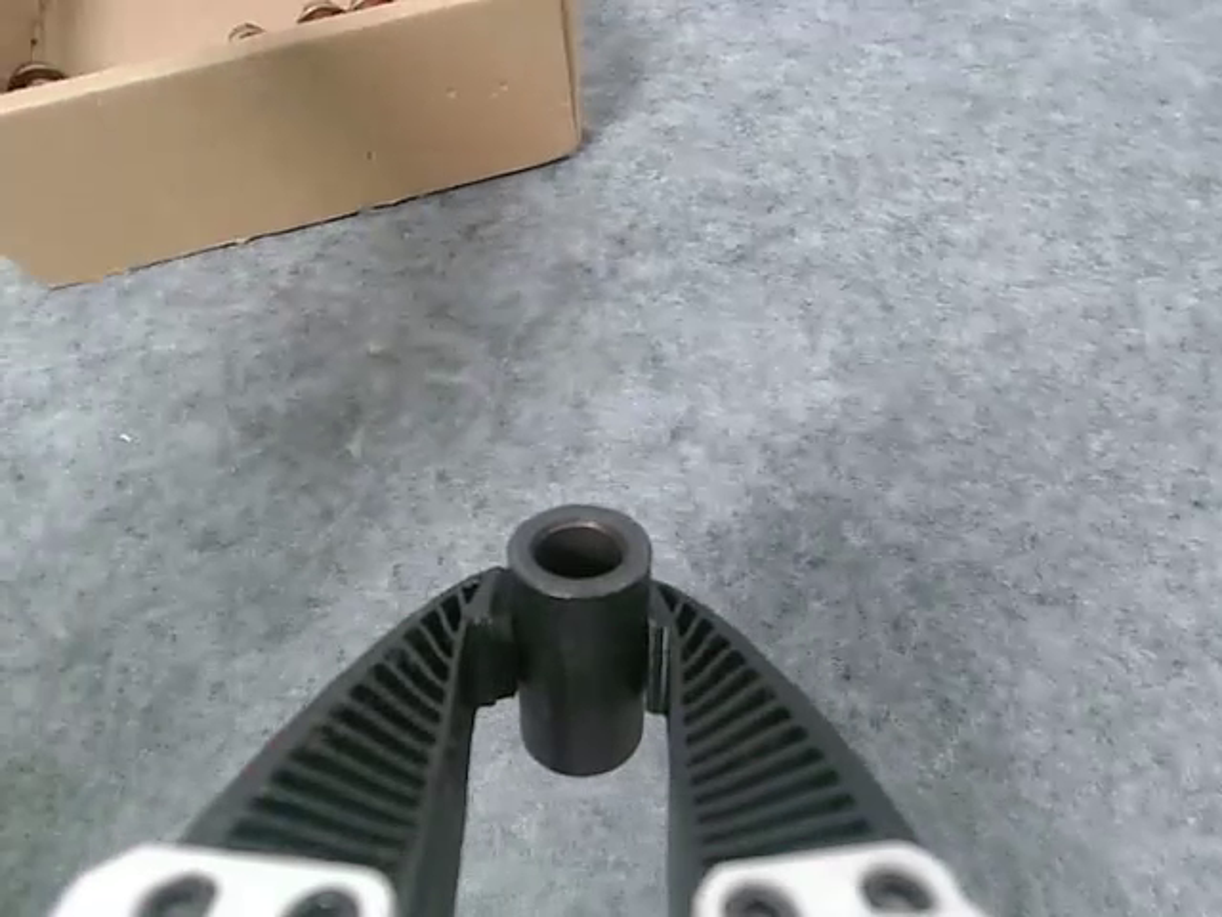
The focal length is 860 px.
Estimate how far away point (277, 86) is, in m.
0.248
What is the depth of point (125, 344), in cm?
27.5
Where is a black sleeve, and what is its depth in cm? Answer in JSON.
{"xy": [579, 642], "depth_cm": 11.5}
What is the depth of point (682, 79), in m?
0.320
